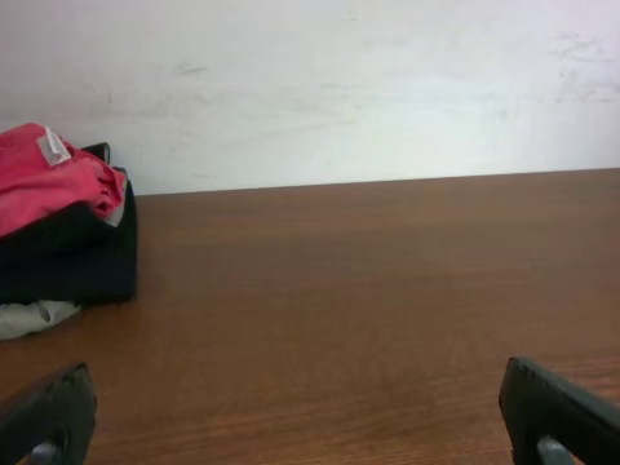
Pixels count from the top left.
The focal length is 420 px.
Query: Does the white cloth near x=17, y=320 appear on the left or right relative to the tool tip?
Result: Left.
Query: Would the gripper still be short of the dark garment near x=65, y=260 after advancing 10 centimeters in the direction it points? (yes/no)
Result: Yes.
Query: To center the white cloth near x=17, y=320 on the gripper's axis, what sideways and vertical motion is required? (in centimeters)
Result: 23.0 centimeters left, 14.0 centimeters down.
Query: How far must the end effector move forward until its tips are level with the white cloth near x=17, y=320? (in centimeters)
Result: 20.0 centimeters.
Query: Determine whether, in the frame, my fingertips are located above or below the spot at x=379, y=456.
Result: Above.
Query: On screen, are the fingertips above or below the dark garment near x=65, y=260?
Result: Below.
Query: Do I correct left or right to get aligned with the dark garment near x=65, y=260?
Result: Left.
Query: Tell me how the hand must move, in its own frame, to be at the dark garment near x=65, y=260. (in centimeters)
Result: 21.5 centimeters left, 11.7 centimeters down, 25.9 centimeters forward.
